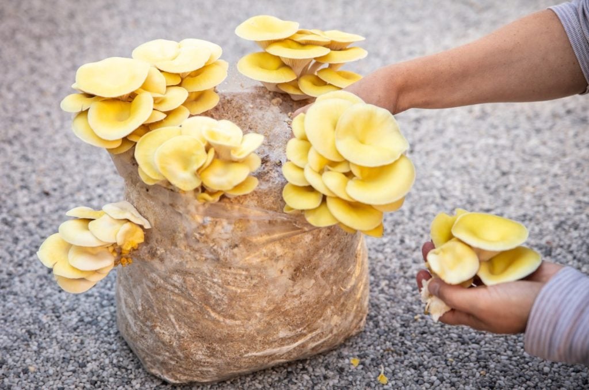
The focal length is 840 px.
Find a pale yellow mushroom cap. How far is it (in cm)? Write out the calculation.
Pixel: (489, 232)
Edge pixels: (452, 226), (527, 237)
Apparent size = sqrt((527 - 452)^2 + (237 - 226)^2) = 76 px
Physical size: about 8.5 cm
Depth = focal length * physical size / apparent size = 840 * 8.5 / 76 = 93.9 cm
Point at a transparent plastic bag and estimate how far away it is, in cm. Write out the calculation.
Pixel: (236, 270)
Edge pixels: (184, 381), (294, 107)
Apparent size = sqrt((294 - 184)^2 + (381 - 107)^2) = 295 px
Physical size: about 38.3 cm
Depth = focal length * physical size / apparent size = 840 * 38.3 / 295 = 109.1 cm
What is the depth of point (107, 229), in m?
0.999
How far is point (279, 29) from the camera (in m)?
1.119
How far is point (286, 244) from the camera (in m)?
1.049
